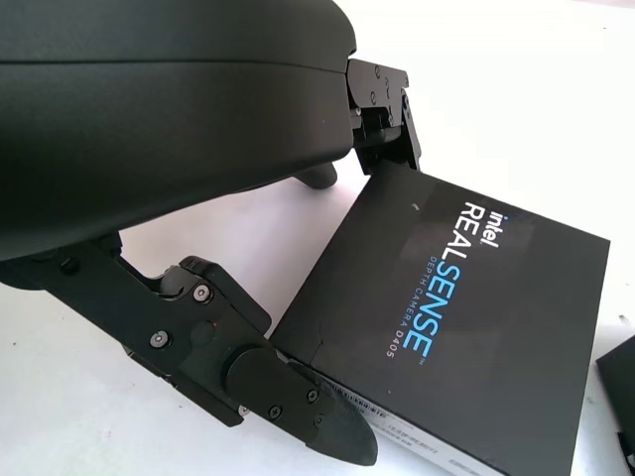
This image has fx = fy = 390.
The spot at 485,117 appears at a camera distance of 8.7 inches.
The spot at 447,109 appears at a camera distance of 8.9 inches.
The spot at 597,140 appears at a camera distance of 8.4 inches.
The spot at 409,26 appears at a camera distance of 10.5 inches.
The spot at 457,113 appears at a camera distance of 8.8 inches.
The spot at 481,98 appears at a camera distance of 9.0 inches.
